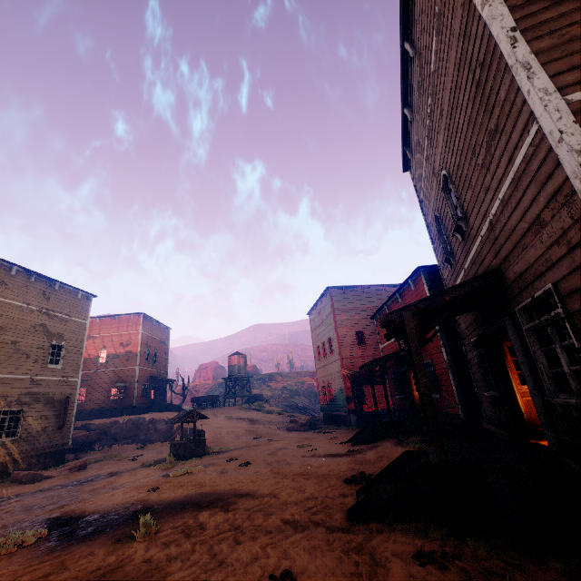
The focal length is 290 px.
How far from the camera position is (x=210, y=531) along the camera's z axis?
18.8 ft

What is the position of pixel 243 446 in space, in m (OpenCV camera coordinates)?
(-2.84, 9.47, 17.67)

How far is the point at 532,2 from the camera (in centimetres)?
371

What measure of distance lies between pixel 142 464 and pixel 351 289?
1901 cm

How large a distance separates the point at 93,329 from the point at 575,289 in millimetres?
40098

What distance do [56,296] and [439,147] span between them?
22.8m

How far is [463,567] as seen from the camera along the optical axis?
381cm

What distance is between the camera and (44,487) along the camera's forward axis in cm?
1168

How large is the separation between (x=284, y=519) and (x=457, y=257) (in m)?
7.73

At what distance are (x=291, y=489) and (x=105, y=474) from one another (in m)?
10.5

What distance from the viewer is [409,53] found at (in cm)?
788

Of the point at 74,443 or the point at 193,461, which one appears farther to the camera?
the point at 74,443

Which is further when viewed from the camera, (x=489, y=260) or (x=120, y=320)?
(x=120, y=320)

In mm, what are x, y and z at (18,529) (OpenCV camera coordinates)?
(-5981, 5262, 6391)

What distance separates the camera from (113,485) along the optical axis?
10.6m

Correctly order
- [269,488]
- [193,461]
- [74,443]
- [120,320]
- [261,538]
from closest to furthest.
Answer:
[261,538] → [269,488] → [193,461] → [74,443] → [120,320]

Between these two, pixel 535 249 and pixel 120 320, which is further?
pixel 120 320

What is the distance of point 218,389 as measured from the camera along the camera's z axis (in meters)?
51.9

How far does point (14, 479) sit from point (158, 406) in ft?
68.8

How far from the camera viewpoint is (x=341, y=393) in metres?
23.1

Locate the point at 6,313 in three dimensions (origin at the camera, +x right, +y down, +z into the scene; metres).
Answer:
(-15.66, 1.28, 16.03)

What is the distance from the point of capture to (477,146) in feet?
17.1

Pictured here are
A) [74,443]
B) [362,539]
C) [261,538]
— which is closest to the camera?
[362,539]
